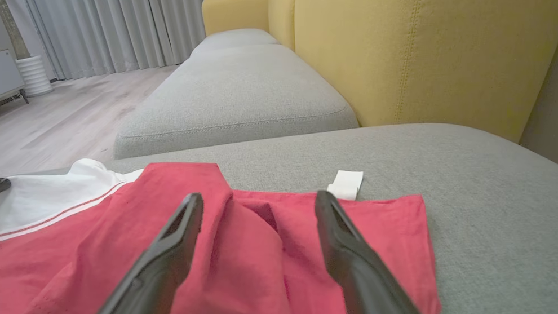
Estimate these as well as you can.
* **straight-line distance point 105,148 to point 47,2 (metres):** 2.84
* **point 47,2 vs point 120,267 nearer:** point 120,267
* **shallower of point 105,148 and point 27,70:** point 105,148
